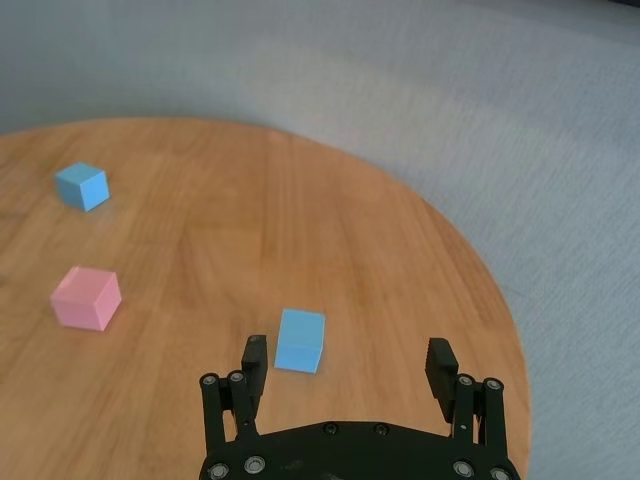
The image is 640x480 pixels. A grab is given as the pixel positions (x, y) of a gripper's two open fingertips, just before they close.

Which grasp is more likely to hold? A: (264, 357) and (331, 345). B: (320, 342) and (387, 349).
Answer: A

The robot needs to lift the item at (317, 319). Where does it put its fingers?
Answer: [[262, 344], [332, 352]]

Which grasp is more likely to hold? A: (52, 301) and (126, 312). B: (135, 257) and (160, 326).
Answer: A

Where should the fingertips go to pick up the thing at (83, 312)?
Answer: [[42, 297], [141, 309]]

